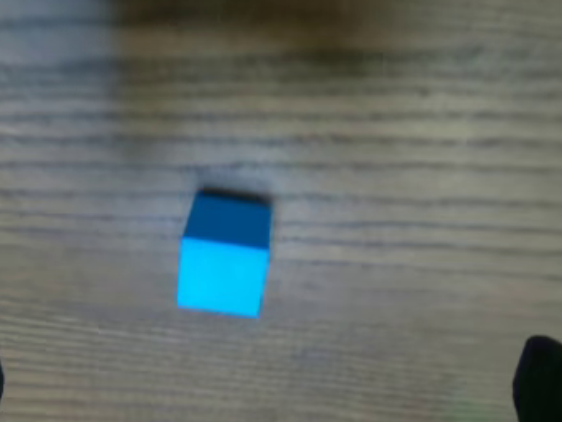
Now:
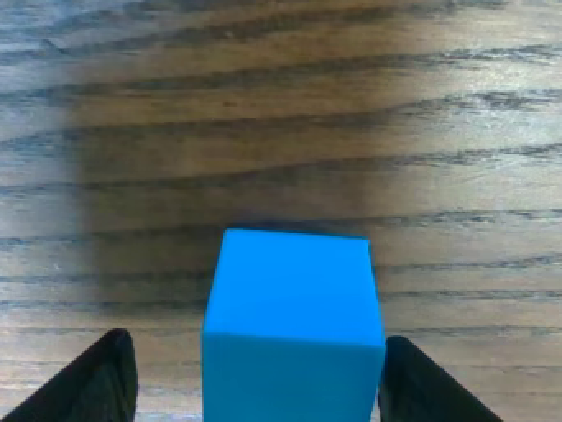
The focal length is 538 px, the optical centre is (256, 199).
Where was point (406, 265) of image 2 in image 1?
[287, 220]
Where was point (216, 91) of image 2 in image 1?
[196, 124]
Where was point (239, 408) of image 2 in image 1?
[195, 277]
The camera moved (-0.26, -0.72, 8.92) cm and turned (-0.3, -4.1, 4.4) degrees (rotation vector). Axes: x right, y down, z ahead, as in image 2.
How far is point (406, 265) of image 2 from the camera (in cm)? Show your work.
In image 1: (287, 220)
Lens distortion: small
Corrected for the turn = (287, 220) rotated by (0.3, 4.1, -4.4) degrees = (327, 213)
Parallax in x = 327 - 406 = -79 px
Pixels from centre = 327 - 256 = 71 px
Depth = (focal length * move right - pixels from centre * move ahead) / parallax = (538 * (-0.26) - 71 * 8.92) / (-79) = (-139.88 - 633.32) / (-79) = -773.2 / (-79) = 9.8 cm
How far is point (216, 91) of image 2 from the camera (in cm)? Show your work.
In image 1: (196, 124)
Lens distortion: small
Corrected for the turn = (196, 124) rotated by (0.3, 4.1, -4.4) degrees = (229, 125)
Parallax in y = 125 - 91 = 34 px
Pixels from centre = 125 - 199 = -74 px
Depth = (focal length * move down - pixels from centre * move ahead) / parallax = (538 * (-0.72) - (-74) * 8.92) / 34 = (-387.36 - (-660.08)) / 34 = 272.72 / 34 = 8.0 cm
